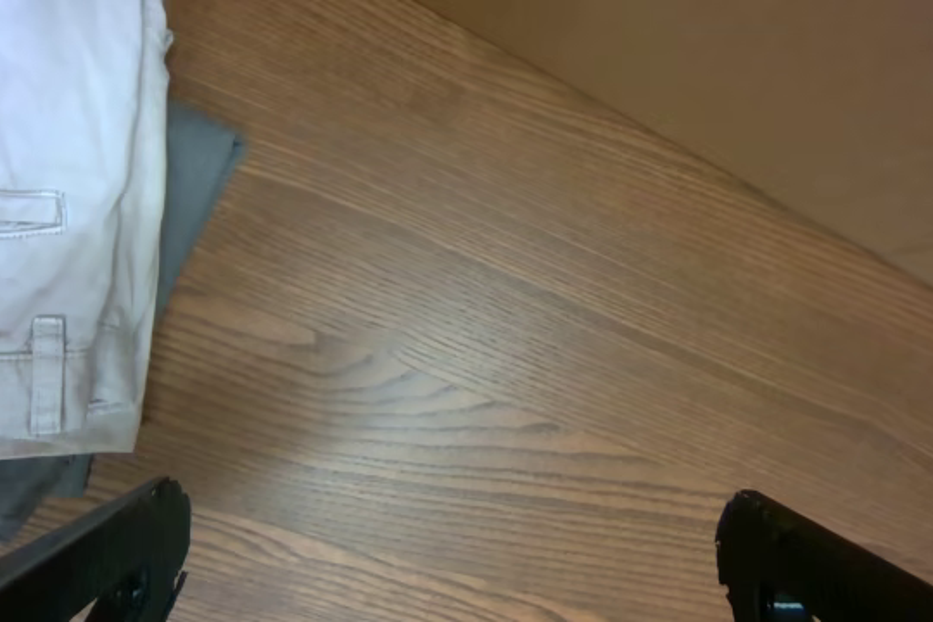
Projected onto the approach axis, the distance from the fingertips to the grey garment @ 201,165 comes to 26.5 centimetres.
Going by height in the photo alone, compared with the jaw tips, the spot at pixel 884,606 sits lower.
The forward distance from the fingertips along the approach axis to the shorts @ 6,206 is 18.6 centimetres.
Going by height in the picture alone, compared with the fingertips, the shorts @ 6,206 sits higher.
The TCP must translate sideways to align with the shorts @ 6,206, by 21.3 centimetres to the left.
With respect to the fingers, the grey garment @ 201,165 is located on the left.
